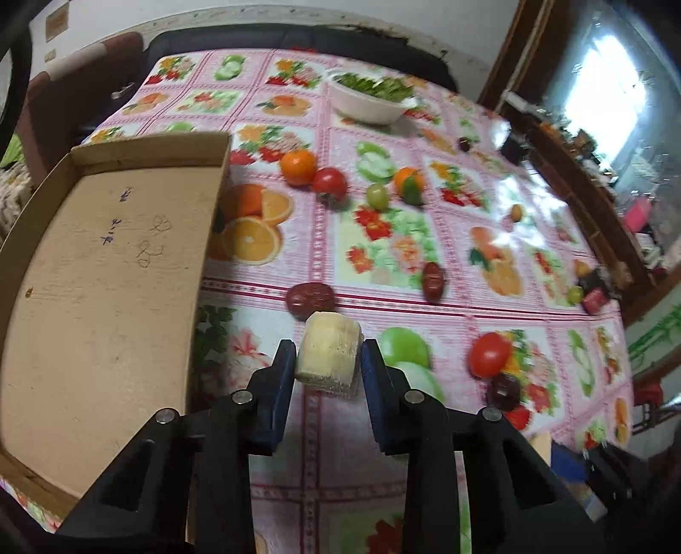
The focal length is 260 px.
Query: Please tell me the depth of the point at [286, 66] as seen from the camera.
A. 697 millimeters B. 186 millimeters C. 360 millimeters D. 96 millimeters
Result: C
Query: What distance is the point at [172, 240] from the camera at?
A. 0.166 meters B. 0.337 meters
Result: A
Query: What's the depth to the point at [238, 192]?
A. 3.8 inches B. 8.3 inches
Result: B
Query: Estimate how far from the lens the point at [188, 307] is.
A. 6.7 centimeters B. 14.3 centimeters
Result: B
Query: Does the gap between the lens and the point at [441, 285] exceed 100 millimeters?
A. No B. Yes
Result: B
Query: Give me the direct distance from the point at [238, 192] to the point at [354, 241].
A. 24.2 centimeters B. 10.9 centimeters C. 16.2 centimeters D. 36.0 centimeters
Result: B
